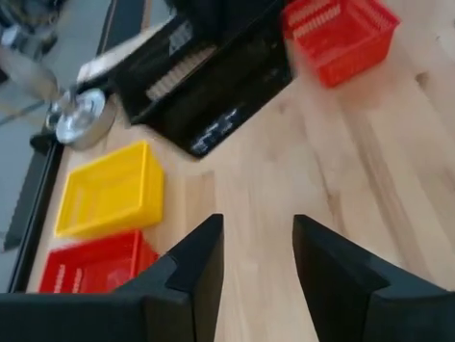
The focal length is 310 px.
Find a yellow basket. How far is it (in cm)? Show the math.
Pixel: (112, 197)
Endpoints: (62, 200), (163, 180)
Apparent size = sqrt((163 - 62)^2 + (200 - 180)^2) = 103 px
Actual size ≈ 15.4 cm
Distance from the camera = focal length * actual size / apparent size = 310 * 15.4 / 103 = 46.3 cm
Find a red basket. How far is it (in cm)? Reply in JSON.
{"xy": [341, 29], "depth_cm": 46.8}
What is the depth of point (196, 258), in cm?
7.1
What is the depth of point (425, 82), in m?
0.367
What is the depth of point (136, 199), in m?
0.473
